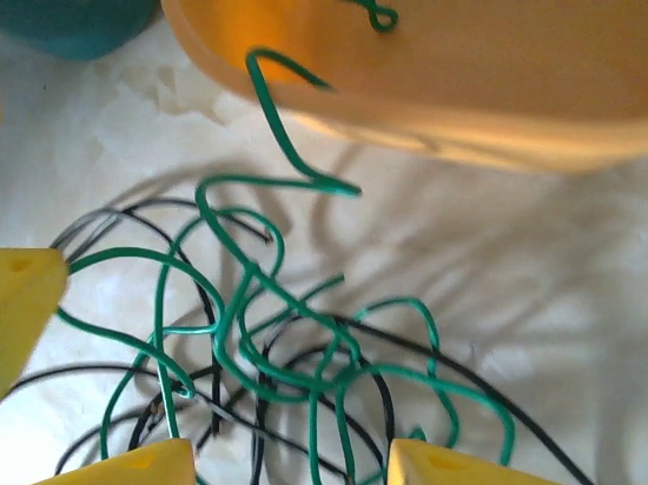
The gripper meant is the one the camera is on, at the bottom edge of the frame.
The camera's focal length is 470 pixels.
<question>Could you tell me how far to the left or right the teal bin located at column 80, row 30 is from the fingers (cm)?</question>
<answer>left: 8.7</answer>
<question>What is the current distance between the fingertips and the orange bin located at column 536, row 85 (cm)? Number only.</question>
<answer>14.2</answer>
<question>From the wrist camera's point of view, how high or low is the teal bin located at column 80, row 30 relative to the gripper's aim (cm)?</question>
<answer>up: 8.6</answer>
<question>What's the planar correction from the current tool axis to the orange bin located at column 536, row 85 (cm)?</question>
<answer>right: 8.1, up: 6.7</answer>
